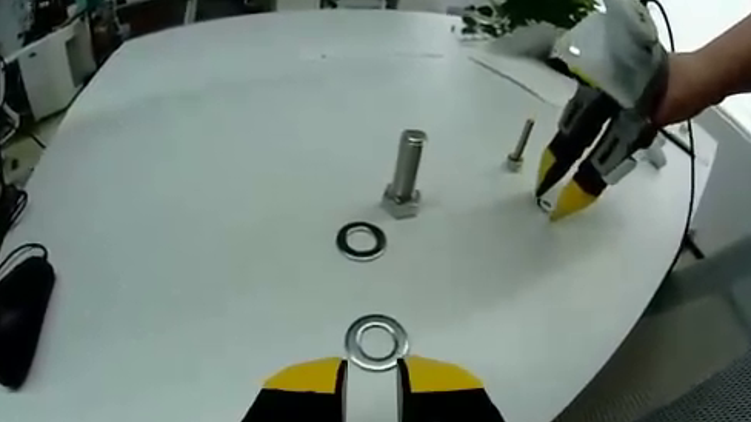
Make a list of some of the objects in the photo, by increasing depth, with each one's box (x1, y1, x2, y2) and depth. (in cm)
1. silver metal washer: [345, 314, 409, 371], 17.9 cm
2. large silver bolt: [382, 129, 426, 219], 25.3 cm

